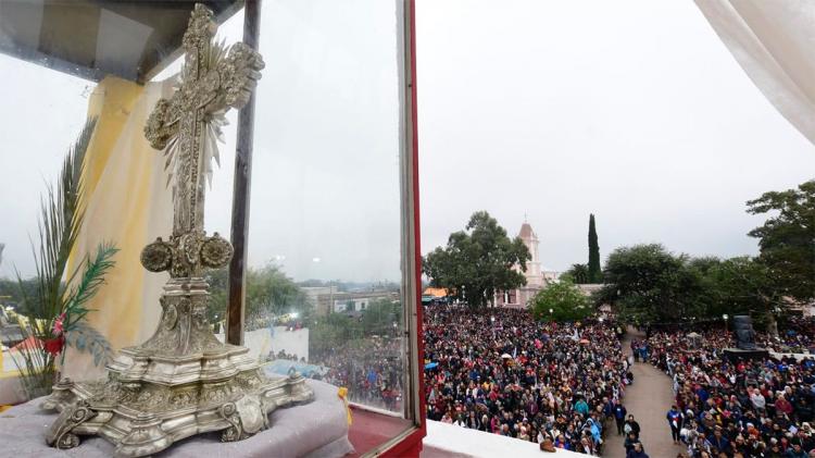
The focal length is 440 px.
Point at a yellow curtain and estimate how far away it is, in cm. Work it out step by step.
Pixel: (122, 217)
Opposite edges: (96, 378), (128, 82)
Size in pixels = √((128 - 96)² + (378 - 82)²) = 298 px
Actual size ≈ 106.1 cm
Distance from the camera = focal length × actual size / size in pixels = 440 × 106.1 / 298 = 156.7 cm
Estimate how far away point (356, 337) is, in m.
1.522
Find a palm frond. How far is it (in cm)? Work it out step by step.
Pixel: (53, 262)
Opposite edges: (29, 395), (90, 119)
Size in pixels = √((90 - 29)² + (395 - 119)²) = 283 px
Actual size ≈ 84.1 cm
Distance from the camera = focal length × actual size / size in pixels = 440 × 84.1 / 283 = 130.8 cm
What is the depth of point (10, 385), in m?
1.274
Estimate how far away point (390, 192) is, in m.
1.557
